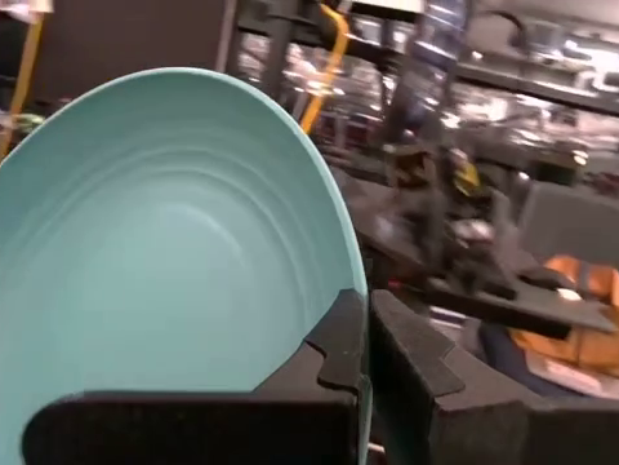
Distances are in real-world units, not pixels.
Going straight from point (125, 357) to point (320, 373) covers 0.13 metres.
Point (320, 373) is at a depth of 0.06 metres.
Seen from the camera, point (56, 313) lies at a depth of 0.18 metres.
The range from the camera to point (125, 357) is 0.17 metres.
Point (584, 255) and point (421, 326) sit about 1.97 metres from each other.
